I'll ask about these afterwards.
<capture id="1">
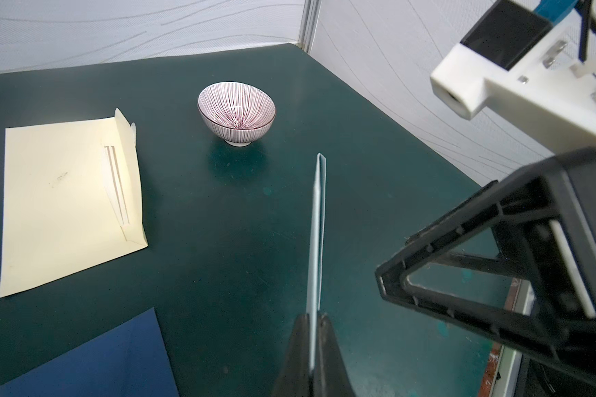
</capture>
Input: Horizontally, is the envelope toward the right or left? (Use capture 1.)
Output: left
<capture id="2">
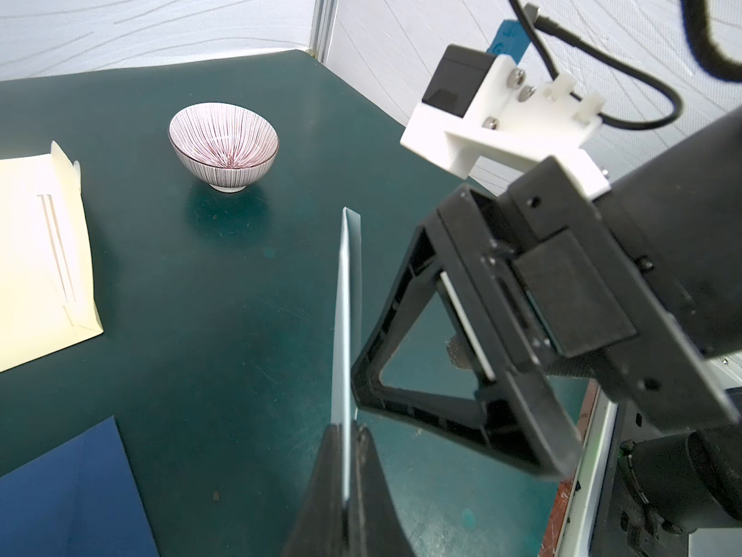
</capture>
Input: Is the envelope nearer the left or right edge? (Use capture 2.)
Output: left
